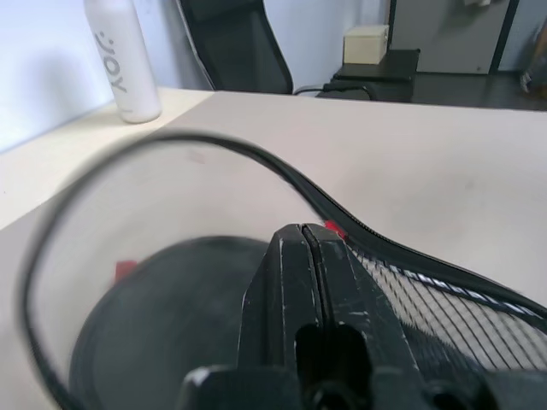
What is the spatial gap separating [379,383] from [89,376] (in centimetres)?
19.0

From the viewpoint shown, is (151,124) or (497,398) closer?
(497,398)

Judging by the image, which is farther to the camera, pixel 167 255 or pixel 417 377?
pixel 167 255

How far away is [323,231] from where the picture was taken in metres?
0.086

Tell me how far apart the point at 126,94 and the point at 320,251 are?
66.8 cm

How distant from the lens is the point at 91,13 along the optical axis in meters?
0.569

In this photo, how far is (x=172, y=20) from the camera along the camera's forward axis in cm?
95.6

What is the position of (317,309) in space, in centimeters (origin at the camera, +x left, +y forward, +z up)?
(-0.8, 6.2, -1.9)

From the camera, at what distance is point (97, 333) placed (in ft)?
0.663

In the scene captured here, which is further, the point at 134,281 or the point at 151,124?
the point at 151,124

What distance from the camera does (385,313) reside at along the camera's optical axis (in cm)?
6.3

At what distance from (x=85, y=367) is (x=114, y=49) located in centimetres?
58.2

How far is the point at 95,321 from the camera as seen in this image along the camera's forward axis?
20.9cm

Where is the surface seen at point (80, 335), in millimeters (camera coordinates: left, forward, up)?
(121, 209, -82)

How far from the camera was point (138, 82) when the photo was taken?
0.634 metres

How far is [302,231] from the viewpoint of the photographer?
8.8cm
